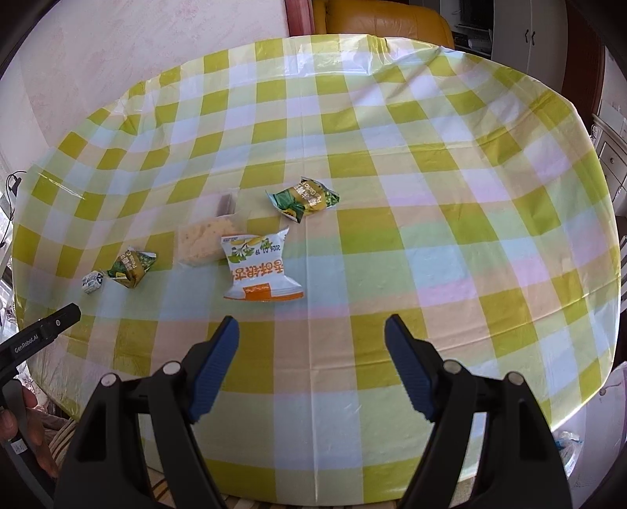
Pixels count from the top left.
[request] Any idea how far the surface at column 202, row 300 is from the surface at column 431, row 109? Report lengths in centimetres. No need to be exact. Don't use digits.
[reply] forty-one centimetres
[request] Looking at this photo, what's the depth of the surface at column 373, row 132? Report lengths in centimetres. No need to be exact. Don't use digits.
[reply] thirty-one centimetres
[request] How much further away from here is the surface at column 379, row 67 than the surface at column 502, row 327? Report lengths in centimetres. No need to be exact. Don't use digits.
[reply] twenty-one centimetres
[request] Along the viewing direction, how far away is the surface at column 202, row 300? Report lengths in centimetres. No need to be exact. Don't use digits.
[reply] nineteen centimetres
